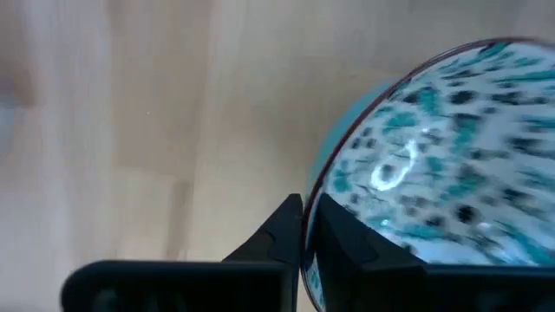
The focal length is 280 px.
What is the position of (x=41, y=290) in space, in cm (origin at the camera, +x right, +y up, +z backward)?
(-18.4, -10.1, -21.4)

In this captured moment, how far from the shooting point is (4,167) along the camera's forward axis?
178 millimetres

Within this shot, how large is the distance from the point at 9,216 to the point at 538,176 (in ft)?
1.017

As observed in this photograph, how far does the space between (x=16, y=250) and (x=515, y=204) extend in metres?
0.314

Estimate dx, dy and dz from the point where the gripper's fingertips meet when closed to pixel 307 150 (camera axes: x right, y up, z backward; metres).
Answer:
(0.005, 0.024, -0.048)

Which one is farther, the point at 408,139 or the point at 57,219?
the point at 57,219

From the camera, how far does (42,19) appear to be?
151 mm

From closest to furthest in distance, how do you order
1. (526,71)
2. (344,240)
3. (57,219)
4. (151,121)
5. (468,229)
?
(344,240) < (526,71) < (468,229) < (151,121) < (57,219)

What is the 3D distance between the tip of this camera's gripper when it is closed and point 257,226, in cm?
7.4

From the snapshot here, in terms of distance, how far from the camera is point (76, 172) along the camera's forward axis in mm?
179

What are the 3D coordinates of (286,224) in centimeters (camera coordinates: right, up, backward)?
(0.2, -1.8, -7.6)

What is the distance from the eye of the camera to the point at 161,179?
0.173 metres

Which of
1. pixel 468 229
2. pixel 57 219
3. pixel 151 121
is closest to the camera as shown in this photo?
pixel 468 229

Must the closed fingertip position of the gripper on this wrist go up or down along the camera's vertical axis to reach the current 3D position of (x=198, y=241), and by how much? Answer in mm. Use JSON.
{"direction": "down", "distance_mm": 35}

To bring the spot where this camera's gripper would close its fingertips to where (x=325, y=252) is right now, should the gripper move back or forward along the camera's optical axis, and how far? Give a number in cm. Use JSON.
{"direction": "back", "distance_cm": 3.1}

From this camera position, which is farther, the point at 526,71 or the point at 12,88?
the point at 12,88

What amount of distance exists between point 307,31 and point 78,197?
0.178m

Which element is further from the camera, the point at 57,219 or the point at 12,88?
the point at 57,219

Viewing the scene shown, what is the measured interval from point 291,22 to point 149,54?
7.8 centimetres

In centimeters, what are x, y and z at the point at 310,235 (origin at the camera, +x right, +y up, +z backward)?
(1.0, -2.7, -9.8)

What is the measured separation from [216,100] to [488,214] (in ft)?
0.488

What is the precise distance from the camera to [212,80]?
5.94 inches

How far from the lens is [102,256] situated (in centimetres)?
19.7

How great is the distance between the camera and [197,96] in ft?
0.508

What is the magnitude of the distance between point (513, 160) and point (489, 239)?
39mm

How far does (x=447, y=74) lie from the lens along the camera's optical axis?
11.9 centimetres

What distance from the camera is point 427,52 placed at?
0.446ft
